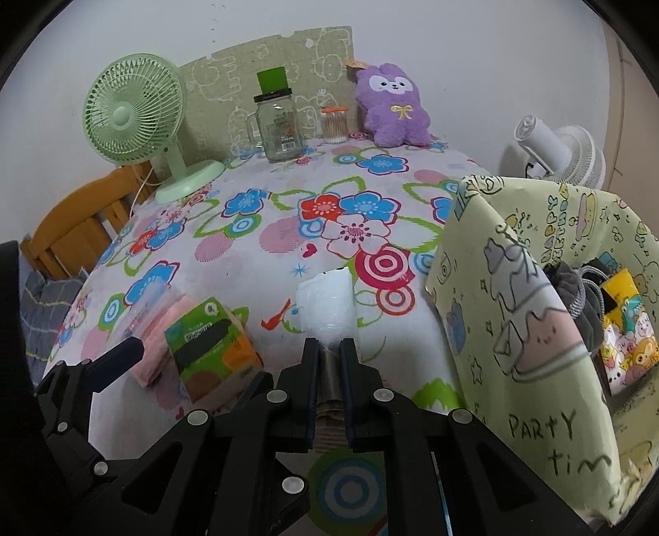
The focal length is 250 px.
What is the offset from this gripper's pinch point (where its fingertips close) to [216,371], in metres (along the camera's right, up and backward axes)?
(-0.071, -0.019, -0.012)

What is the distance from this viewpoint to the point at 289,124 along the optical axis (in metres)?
0.392

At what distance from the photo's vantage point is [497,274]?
83 millimetres

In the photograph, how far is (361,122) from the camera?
522mm

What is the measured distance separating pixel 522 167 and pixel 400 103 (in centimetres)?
54.8

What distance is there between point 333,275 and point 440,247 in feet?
0.227

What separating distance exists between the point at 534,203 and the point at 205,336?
23.6cm

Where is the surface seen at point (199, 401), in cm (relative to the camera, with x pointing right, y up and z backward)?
(-7.9, -7.3, -13.0)

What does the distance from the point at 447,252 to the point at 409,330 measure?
63mm

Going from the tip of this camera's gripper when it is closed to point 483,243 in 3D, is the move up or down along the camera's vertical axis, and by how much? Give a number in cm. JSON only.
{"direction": "up", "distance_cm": 5.3}

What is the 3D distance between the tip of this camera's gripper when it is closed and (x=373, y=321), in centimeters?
5.9

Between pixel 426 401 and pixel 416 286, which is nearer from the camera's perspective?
pixel 426 401

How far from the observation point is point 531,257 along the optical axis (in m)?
0.066

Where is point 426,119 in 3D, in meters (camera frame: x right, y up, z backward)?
(0.201, 0.330, -0.408)

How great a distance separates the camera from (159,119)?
0.287 metres

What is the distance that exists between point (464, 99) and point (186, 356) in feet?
2.515

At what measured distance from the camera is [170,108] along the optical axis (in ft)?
0.944

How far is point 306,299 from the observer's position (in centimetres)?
15.5

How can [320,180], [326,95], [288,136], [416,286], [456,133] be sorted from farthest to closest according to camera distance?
[456,133] > [326,95] > [288,136] > [320,180] > [416,286]

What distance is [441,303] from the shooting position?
0.151 metres

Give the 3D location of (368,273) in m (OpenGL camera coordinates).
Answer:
(0.034, 0.008, -0.212)

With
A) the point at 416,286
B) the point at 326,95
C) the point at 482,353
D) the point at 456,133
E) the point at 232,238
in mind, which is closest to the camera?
the point at 482,353

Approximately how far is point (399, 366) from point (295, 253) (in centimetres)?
14.5

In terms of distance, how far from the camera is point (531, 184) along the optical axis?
10.5 cm

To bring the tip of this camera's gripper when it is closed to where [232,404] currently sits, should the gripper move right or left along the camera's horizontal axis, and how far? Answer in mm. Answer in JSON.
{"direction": "left", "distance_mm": 64}

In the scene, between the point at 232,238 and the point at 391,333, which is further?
the point at 232,238

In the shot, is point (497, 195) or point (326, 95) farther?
point (326, 95)
